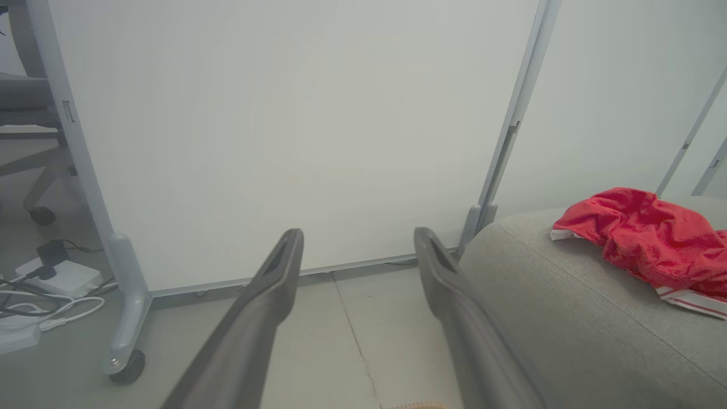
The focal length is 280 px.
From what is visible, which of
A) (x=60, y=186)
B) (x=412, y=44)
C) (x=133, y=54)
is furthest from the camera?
(x=60, y=186)

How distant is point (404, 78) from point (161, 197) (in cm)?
58.3

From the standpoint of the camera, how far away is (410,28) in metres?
0.575

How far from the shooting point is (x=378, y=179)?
730 millimetres

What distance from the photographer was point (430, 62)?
0.628m

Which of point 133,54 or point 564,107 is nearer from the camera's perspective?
point 133,54

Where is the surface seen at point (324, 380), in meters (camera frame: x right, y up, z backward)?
(-0.089, -0.351, -0.592)

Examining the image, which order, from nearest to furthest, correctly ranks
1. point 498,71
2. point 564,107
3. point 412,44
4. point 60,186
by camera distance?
1. point 412,44
2. point 498,71
3. point 564,107
4. point 60,186

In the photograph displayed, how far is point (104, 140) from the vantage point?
475mm

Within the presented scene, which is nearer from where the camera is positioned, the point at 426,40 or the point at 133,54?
the point at 133,54

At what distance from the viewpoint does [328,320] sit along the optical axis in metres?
0.734

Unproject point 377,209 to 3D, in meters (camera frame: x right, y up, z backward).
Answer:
(0.035, 0.024, -0.775)

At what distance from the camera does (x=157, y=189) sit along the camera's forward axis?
54.7cm

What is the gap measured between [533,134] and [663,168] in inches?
36.32

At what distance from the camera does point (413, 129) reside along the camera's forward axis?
697 mm

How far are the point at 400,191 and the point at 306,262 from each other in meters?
0.327

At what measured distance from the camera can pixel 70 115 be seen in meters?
0.443

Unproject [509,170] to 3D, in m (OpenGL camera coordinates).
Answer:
(0.467, 0.156, -0.897)

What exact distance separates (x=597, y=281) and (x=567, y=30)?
68.2cm

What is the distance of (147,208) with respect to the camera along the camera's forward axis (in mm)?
558

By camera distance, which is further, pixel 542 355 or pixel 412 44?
pixel 412 44

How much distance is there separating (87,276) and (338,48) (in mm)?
915

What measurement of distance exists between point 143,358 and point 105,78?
547mm
